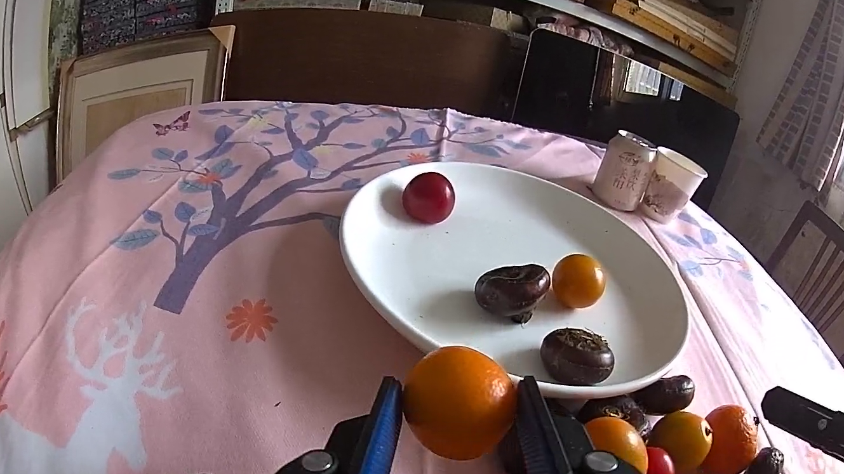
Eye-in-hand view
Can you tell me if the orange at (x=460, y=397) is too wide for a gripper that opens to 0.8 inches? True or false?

True.

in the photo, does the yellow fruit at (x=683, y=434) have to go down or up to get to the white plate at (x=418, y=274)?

Up.

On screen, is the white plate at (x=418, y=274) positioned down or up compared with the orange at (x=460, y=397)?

Up.

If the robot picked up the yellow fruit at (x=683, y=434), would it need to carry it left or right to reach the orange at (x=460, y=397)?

Left.

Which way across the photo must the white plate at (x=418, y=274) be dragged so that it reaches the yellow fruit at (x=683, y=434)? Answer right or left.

Right.

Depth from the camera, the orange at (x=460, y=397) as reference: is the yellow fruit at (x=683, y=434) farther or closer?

Farther.

